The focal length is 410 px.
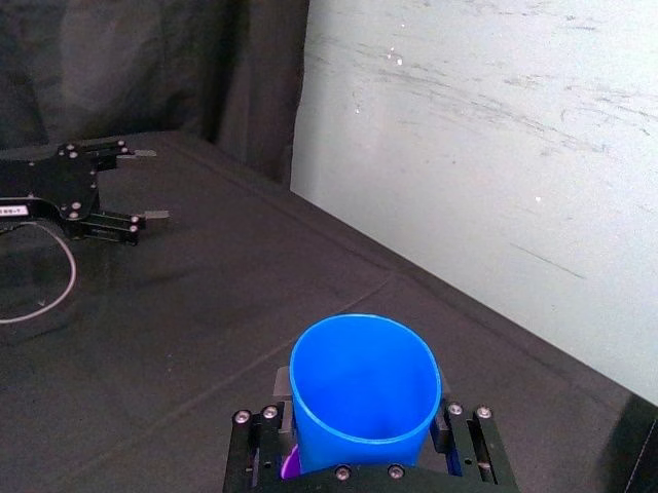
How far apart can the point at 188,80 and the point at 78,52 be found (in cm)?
17.4

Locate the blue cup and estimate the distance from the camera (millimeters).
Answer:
[364,390], 186 millimeters

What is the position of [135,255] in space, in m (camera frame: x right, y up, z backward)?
(-0.223, -0.003, -0.455)

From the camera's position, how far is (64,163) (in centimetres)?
33.0

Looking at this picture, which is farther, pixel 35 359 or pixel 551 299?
pixel 551 299

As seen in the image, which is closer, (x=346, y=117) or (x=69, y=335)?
(x=69, y=335)

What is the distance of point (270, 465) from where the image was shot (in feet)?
0.45

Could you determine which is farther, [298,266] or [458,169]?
[458,169]

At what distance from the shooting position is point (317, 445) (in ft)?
0.48

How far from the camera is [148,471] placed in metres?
0.26

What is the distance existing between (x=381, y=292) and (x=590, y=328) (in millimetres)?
390

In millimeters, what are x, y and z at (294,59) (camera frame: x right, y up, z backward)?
(-74, 371, -769)

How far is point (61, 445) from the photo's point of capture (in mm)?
270

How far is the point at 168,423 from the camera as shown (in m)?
0.29

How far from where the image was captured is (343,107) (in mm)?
860

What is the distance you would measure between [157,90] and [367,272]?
54.0 centimetres

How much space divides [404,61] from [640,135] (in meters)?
0.39

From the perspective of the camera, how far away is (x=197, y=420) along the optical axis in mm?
298
